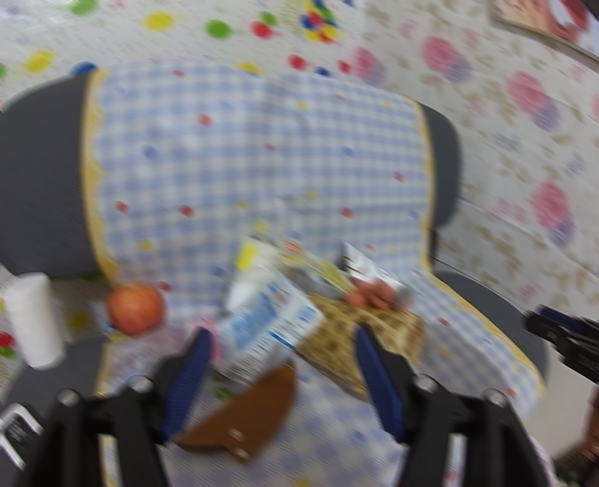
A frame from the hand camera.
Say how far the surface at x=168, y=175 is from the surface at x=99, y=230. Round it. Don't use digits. eleven centimetres
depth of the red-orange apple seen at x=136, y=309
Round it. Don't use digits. twenty-eight centimetres
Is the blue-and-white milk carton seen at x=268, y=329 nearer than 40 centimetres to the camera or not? yes
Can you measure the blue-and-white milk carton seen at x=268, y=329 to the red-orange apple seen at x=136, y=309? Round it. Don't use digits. eighteen centimetres
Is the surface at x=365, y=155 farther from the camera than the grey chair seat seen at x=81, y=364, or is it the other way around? the surface at x=365, y=155
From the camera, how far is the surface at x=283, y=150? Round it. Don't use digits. thirty-six centimetres
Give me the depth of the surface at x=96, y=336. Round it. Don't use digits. forty-two centimetres
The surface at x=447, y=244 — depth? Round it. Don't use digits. sixty-six centimetres
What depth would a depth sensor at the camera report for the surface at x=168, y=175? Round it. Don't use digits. twenty-eight centimetres
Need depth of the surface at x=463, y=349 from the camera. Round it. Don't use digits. thirty-one centimetres
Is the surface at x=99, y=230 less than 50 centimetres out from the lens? yes
